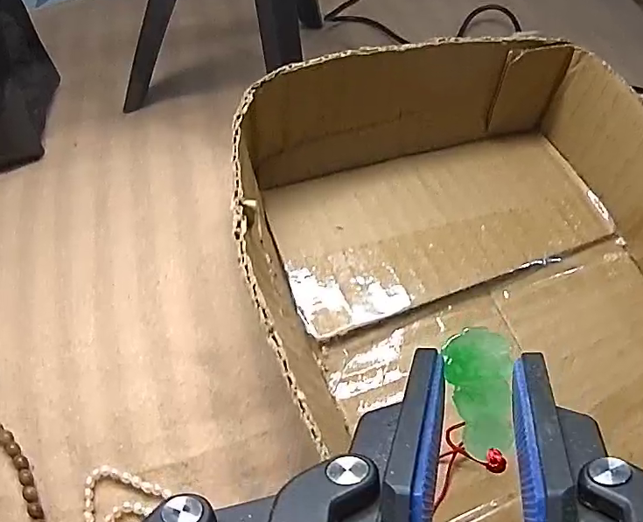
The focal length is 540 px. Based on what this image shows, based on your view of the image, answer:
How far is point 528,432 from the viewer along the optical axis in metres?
0.085

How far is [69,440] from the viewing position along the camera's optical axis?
0.190m

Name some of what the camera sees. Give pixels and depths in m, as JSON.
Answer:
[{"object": "green pendant", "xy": [478, 388], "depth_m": 0.128}]

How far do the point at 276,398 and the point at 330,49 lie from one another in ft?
0.695

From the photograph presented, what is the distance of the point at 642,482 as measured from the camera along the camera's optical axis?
2.58 inches

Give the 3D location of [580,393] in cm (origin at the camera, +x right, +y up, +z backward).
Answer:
(9.9, -5.4, -19.0)

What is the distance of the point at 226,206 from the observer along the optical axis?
24.8cm

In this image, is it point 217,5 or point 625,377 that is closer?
point 625,377

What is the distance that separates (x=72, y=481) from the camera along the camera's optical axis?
7.14 inches

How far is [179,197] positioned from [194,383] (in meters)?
0.091

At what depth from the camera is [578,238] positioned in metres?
0.228

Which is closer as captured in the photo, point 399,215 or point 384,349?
point 384,349

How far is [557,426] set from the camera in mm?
84

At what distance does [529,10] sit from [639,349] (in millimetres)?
270

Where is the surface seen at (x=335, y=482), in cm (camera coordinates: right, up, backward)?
(0.1, -3.4, -7.8)

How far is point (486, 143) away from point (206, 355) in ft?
0.558

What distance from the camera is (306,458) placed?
0.613 feet

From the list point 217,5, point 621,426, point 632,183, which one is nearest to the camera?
point 621,426
